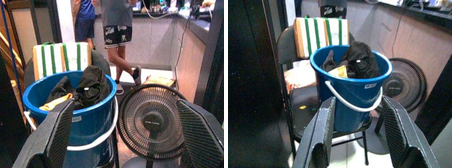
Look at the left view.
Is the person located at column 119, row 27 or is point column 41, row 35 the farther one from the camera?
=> The person located at column 119, row 27
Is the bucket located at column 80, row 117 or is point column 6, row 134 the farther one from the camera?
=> Point column 6, row 134
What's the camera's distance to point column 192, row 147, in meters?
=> 0.093 meters
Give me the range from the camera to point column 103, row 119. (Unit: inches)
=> 19.6 inches
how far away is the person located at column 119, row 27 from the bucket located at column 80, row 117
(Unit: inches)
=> 46.5 inches
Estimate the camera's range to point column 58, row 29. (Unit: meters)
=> 1.230 meters
